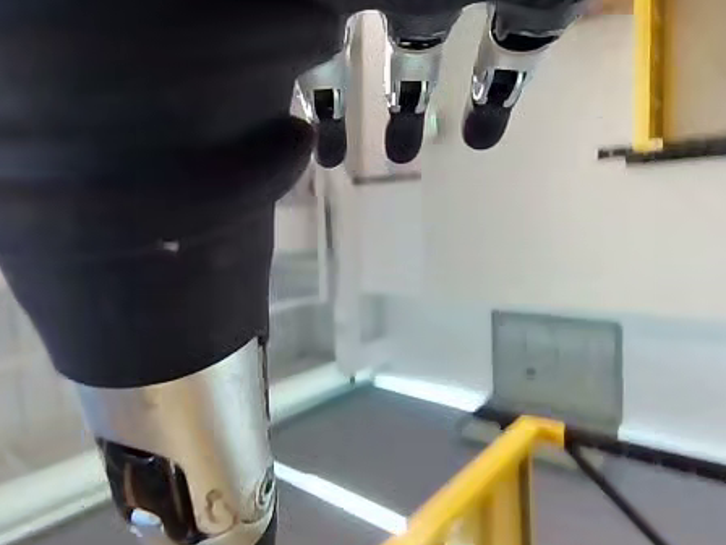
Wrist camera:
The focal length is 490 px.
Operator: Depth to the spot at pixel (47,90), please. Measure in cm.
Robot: 4.3 centimetres
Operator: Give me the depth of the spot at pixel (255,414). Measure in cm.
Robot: 7.5 centimetres
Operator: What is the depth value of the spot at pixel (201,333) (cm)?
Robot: 6.3 centimetres
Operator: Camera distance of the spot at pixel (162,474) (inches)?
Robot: 2.7 inches
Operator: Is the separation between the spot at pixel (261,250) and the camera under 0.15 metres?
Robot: yep
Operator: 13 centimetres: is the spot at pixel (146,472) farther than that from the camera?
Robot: nope
